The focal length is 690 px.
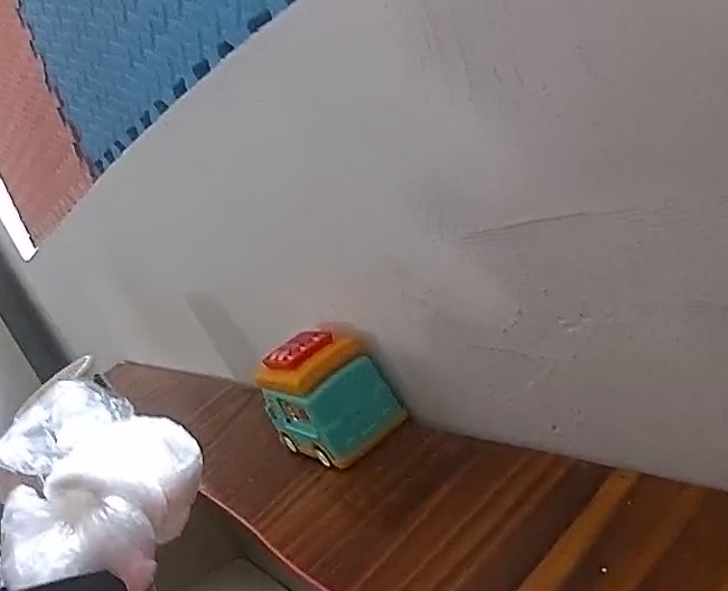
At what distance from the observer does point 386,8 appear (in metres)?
0.230

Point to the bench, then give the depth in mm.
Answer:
[560,524], 249 mm

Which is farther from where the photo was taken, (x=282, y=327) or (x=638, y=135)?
(x=282, y=327)

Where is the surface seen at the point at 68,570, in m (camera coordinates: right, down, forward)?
(-0.087, 0.072, 0.173)

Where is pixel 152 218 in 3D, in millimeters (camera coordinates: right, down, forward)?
(-172, -68, 546)

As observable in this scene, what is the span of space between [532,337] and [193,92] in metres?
0.237

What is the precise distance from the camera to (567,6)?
6.93 inches

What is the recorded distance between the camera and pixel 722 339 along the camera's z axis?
0.627 feet

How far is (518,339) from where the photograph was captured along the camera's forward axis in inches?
10.77

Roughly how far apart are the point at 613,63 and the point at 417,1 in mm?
74

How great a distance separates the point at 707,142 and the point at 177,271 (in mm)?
472

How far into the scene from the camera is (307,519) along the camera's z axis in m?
0.345

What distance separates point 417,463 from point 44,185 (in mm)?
822

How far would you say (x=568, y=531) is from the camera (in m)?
0.244

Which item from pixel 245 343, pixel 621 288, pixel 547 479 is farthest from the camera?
pixel 245 343

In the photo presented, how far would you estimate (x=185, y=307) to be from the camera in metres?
0.608

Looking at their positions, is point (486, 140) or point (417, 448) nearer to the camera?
point (486, 140)

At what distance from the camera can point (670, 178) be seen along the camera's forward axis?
18.0cm
